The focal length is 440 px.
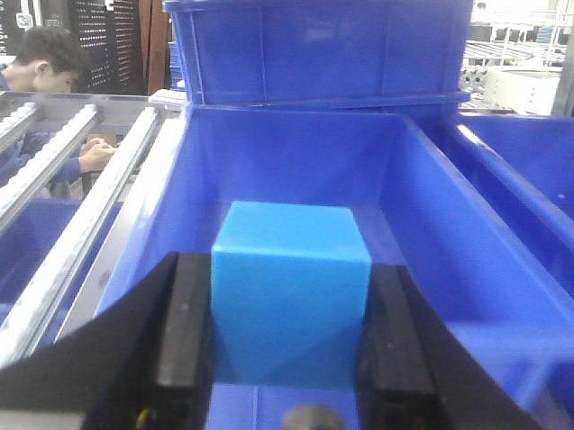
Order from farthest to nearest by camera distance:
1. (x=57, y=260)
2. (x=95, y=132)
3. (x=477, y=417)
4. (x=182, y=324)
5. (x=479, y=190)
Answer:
(x=95, y=132), (x=57, y=260), (x=479, y=190), (x=182, y=324), (x=477, y=417)

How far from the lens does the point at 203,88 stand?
2.215 feet

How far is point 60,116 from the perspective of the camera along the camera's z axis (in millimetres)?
1191

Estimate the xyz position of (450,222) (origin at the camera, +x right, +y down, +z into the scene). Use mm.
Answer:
(173, 8, 481)

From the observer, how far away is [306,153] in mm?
695

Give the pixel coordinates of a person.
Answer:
(48, 66)

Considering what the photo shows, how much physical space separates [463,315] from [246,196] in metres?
0.391

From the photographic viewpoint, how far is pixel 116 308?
3.48 inches

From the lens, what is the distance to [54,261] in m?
0.628

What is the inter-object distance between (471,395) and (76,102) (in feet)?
4.345

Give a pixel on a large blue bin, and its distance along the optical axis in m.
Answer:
[505, 295], 0.375 m

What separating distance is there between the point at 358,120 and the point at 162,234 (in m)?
0.378

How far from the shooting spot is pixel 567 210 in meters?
0.826

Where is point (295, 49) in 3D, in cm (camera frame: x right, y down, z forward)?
(1.2, -24.6, 65.6)

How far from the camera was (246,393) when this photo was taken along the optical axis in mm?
350

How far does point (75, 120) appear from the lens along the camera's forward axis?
3.714 ft

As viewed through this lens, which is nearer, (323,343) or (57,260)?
(323,343)

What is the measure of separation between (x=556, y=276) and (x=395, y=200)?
266 mm

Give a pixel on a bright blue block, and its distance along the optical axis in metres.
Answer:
(292, 286), 0.098 metres

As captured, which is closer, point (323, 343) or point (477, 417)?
point (477, 417)
